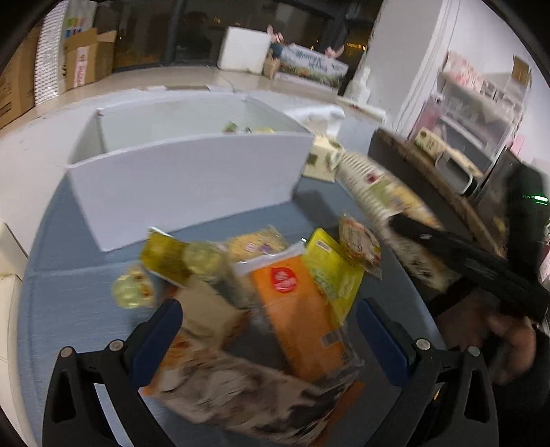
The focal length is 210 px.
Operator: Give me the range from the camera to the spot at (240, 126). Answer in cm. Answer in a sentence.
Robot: From the viewpoint of this photo, the spot at (240, 126) is 38.5 cm away.
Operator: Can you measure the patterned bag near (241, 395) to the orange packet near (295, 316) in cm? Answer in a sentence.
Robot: The distance from the patterned bag near (241, 395) to the orange packet near (295, 316) is 8.7 cm.
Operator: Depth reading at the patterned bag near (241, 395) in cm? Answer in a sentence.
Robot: The patterned bag near (241, 395) is at a depth of 10.9 cm.
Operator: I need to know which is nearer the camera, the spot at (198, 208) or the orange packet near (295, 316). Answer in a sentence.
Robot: Depth-wise, of the spot at (198, 208) and the orange packet near (295, 316), the nearer is the orange packet near (295, 316).
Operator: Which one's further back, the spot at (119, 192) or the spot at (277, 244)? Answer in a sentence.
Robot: As for the spot at (119, 192) and the spot at (277, 244), the farther away is the spot at (277, 244).
